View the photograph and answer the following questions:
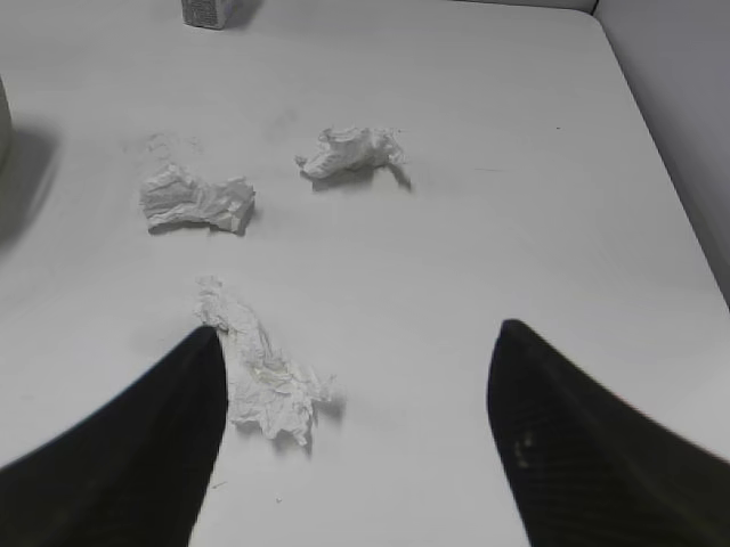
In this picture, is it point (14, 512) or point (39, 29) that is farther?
point (39, 29)

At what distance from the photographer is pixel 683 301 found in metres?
0.394

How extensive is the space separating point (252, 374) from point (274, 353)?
20 mm

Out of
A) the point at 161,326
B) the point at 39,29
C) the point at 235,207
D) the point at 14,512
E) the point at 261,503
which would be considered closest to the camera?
the point at 14,512

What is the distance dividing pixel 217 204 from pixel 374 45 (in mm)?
286

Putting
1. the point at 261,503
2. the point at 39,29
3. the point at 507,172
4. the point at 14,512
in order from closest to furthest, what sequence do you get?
1. the point at 14,512
2. the point at 261,503
3. the point at 507,172
4. the point at 39,29

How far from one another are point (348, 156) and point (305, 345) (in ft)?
0.503

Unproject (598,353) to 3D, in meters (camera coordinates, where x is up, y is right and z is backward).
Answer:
(-0.065, 0.148, -0.361)

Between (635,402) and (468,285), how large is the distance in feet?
0.406

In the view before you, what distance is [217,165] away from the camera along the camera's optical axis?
44.3 centimetres

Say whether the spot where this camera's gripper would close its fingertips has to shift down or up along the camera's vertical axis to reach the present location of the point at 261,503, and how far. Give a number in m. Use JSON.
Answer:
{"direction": "down", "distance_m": 0.102}

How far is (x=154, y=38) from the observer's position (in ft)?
1.818

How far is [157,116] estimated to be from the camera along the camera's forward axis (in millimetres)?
477

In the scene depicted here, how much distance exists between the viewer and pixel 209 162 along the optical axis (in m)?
0.446

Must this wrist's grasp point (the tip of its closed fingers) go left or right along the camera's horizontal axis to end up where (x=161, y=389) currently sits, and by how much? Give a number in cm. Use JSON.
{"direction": "left", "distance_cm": 3.2}

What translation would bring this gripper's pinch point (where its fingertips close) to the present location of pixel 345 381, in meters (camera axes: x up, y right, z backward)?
(-0.051, -0.012, -0.212)

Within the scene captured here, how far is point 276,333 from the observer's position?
34.9 centimetres

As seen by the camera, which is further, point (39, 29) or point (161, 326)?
point (39, 29)

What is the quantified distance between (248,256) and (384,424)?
149 millimetres

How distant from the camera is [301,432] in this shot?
0.994ft

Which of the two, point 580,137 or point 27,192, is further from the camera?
point 580,137

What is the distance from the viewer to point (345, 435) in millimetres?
311

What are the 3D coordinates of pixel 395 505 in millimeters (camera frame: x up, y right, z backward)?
(-130, 14, -290)

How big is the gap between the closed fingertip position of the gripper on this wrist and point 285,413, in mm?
199

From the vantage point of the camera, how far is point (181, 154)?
0.449m

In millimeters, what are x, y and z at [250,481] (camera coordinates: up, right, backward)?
(-119, -61, -292)

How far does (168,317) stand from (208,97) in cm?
23.4
